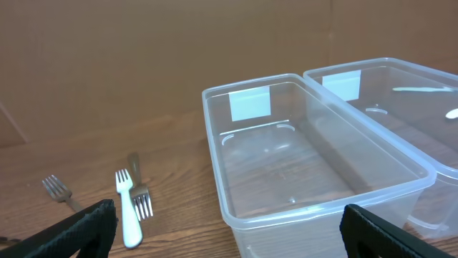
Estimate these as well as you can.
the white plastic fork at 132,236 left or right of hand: Left.
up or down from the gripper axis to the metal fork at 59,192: Down.
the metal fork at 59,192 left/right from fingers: Left 28.5 centimeters.
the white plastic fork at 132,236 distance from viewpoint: 28.8 centimeters.
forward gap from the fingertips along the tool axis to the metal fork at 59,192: 22.9 centimeters.
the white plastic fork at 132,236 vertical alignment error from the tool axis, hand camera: Down 17.4 centimeters.
